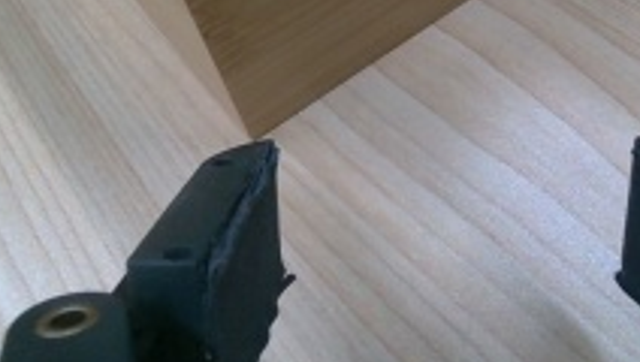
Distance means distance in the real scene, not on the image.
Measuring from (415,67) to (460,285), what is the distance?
5.3 centimetres

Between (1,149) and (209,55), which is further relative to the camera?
(1,149)

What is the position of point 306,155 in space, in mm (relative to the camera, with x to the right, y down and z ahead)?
(-2, -6, 144)

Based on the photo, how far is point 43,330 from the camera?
66mm

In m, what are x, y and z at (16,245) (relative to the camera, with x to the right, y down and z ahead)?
(-0.062, 0.013, 0.146)

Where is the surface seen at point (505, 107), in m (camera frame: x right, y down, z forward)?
(0.041, -0.016, 0.141)

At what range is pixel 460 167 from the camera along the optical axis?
136mm

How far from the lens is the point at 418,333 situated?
0.400 ft

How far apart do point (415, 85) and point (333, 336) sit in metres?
0.059

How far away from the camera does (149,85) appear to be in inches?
6.34

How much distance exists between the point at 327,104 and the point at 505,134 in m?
0.041

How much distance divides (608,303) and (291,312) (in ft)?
0.195

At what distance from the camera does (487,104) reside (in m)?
0.143

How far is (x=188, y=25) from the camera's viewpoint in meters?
0.121

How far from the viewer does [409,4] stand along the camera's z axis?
146mm

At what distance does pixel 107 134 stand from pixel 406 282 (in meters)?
0.077

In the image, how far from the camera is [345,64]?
0.147 meters

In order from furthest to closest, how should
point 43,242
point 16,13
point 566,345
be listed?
1. point 16,13
2. point 43,242
3. point 566,345

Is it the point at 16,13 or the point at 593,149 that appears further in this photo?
the point at 16,13

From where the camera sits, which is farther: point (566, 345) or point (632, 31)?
point (632, 31)

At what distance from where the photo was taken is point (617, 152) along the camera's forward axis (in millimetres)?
131

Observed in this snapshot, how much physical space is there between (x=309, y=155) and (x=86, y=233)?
0.161 feet

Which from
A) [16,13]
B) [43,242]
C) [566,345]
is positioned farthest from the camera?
[16,13]
